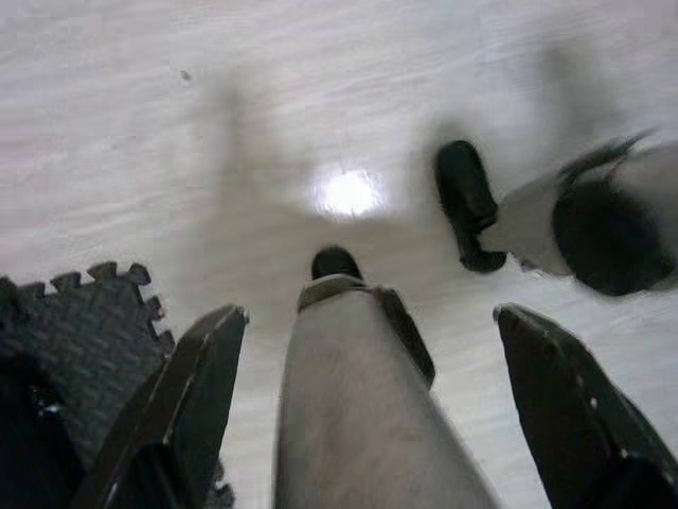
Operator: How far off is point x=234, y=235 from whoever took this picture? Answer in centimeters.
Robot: 60
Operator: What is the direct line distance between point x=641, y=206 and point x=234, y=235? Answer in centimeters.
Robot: 47
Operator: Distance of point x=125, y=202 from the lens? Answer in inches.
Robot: 23
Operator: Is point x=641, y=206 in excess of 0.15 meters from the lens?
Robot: yes
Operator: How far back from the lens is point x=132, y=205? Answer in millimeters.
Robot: 585
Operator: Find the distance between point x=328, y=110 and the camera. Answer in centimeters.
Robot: 58
